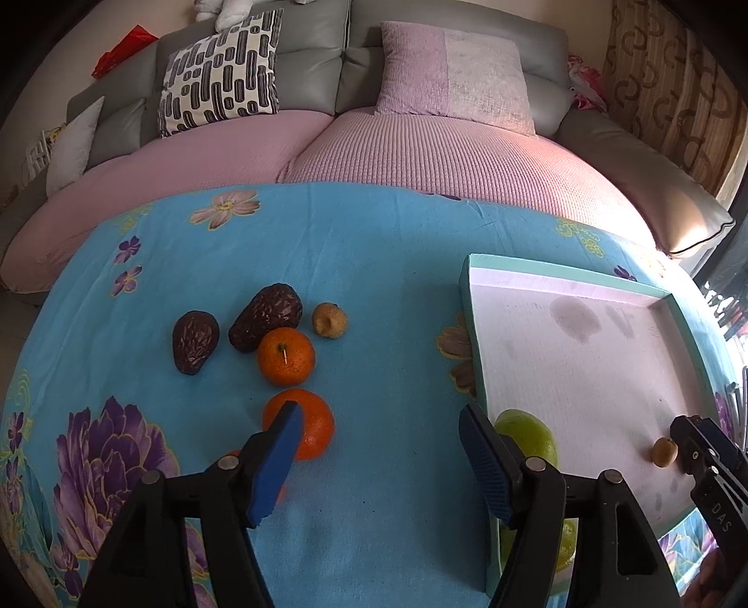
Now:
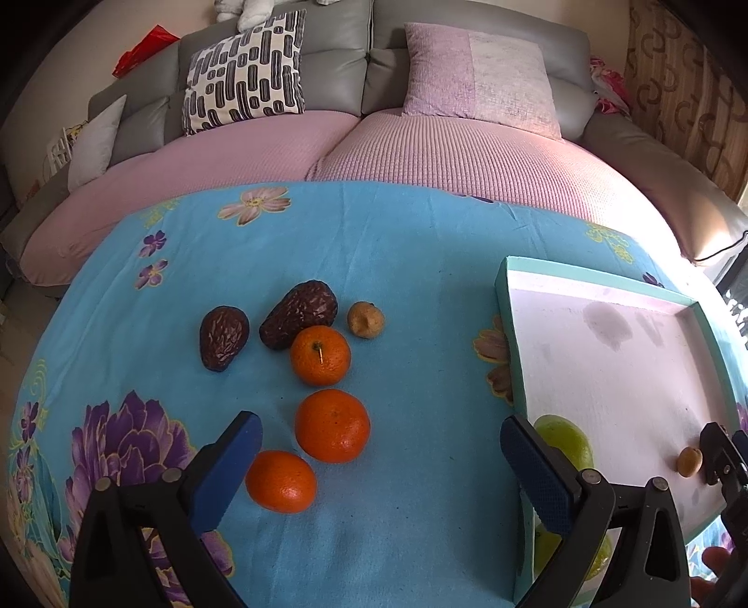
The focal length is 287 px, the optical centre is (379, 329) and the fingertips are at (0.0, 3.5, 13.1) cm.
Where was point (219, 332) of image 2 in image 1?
[190, 337]
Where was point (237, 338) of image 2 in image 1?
[207, 342]
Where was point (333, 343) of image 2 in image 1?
[297, 344]
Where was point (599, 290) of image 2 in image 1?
[566, 284]
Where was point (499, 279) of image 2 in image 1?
[462, 277]
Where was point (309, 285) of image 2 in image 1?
[274, 288]
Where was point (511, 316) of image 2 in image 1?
[472, 313]
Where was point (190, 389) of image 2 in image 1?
[165, 393]
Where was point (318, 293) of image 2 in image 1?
[282, 296]
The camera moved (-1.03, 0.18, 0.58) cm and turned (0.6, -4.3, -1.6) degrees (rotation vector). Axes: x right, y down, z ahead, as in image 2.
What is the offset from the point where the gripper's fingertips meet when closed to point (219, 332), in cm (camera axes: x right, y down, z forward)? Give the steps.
Match in image 1: (190, 337)
Lens distortion: too large to triangulate
Depth by eye ~ 16.4 cm
Right of the camera ~ -10.2 cm
Down from the camera ~ 0.2 cm
Offset = (right, down, depth) - fingertips = (-10.2, 0.2, 16.4) - (0.0, 3.5, 13.1) = (-10.2, -3.3, 3.3) cm
Would the fingertips close on that exact spot? no
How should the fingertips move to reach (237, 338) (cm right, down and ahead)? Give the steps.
Match in image 1: (207, 342)
Lens distortion: too large to triangulate
Depth by eye ~ 17.1 cm
Right of the camera ~ -9.2 cm
Down from the camera ~ 0.6 cm
Offset = (right, down, depth) - fingertips = (-9.2, 0.6, 17.1) - (0.0, 3.5, 13.1) = (-9.2, -2.9, 4.0) cm
Would the fingertips close on that exact spot? no
